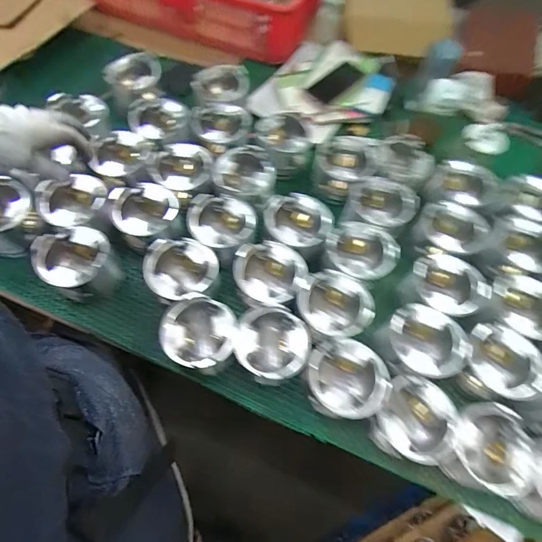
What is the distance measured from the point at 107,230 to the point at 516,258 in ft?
2.523

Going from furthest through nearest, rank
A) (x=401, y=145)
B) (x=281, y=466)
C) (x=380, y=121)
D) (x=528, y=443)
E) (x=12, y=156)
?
1. (x=281, y=466)
2. (x=380, y=121)
3. (x=401, y=145)
4. (x=528, y=443)
5. (x=12, y=156)

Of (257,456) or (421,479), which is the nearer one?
(421,479)

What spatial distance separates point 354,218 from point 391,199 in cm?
10.3

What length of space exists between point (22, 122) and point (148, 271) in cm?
25.7

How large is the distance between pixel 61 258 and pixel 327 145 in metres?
0.554

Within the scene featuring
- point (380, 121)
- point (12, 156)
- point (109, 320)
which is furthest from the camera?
point (380, 121)

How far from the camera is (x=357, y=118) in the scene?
0.855 metres

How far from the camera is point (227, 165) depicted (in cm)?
70.2

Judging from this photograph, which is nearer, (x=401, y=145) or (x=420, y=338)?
(x=420, y=338)

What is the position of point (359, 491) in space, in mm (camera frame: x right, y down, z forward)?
(263, 656, 1065)

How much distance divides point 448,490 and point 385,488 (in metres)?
0.567

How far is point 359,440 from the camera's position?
58.6 centimetres

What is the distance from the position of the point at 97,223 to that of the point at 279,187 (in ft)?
1.260

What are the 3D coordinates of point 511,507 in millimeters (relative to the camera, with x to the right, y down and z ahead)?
(366, 361, 546)

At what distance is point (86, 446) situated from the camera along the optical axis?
32.1 cm

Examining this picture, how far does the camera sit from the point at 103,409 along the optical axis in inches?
13.40

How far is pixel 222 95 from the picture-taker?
0.784 m

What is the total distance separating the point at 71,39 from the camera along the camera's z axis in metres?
0.864

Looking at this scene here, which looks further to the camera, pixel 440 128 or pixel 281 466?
pixel 281 466

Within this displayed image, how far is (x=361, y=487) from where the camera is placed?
41.96 inches

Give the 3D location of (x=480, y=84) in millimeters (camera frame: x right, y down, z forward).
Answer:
(489, -435, 833)

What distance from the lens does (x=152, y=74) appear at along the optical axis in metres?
0.777
